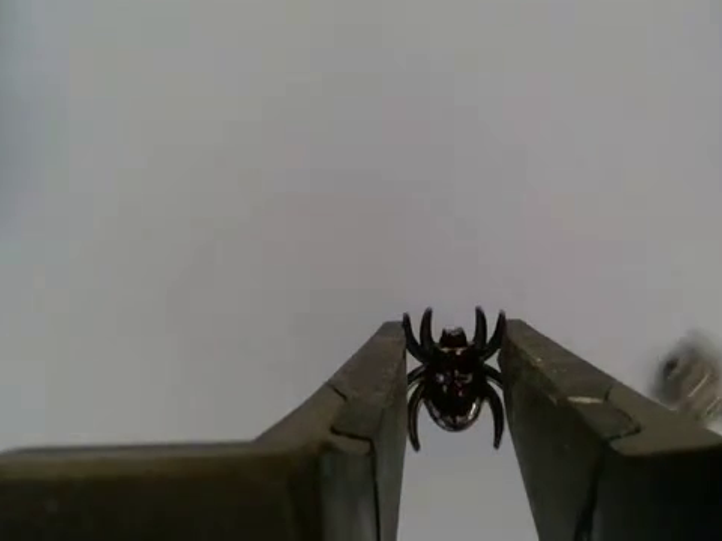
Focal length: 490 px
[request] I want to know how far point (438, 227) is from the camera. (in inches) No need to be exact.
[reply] 6 in
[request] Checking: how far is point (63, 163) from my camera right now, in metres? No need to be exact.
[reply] 0.16 m
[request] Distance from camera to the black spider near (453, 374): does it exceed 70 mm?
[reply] Yes
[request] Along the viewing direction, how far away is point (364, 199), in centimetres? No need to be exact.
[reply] 15 cm
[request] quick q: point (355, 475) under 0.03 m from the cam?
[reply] No
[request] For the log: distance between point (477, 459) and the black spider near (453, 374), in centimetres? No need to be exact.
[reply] 6 cm
